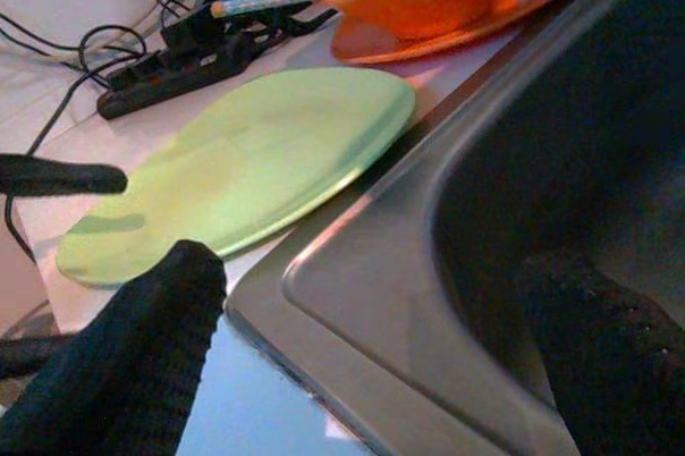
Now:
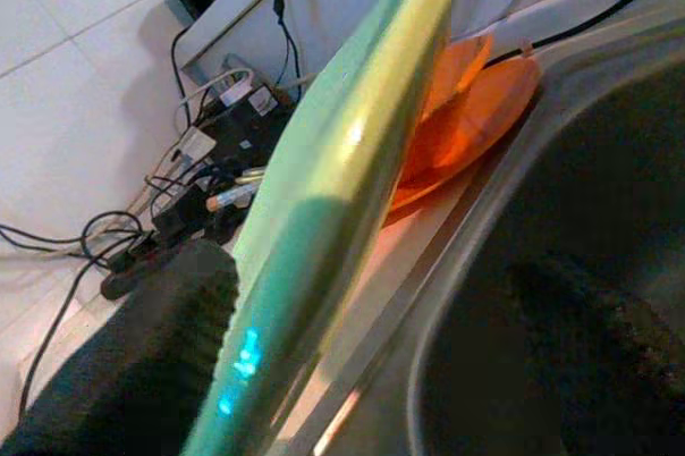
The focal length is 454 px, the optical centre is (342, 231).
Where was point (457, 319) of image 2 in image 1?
[485, 150]
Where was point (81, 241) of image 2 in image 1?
[78, 51]
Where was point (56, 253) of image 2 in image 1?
[50, 58]
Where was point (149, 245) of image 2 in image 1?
[153, 65]
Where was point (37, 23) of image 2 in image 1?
out of view
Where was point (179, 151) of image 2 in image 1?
out of view
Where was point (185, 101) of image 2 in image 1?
out of view
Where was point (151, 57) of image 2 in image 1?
out of view
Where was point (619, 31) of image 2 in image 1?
out of view
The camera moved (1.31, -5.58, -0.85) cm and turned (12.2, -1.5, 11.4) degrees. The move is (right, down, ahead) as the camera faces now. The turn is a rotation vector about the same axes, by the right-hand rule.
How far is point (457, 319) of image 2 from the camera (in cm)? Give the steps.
Match in image 1: (485, 150)
Lens distortion: small
Without the rotation = (485, 150) rotated by (-12.2, 1.5, -11.4) degrees = (486, 219)
Shift in y = 219 − 319 = -100 px
Pixels from centre = 219 − 231 = -12 px
Depth = (focal length × move down − pixels from centre × move ahead) / shift = (454 × (-5.58) − (-12) × (-0.85)) / (-100) = (-2533.32 − 10.2) / (-100) = -2543.52 / (-100) = 25.4 cm
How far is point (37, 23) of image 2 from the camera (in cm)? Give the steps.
Match in image 1: out of view, so can't triangulate
Estimated depth ≈ 69.4 cm
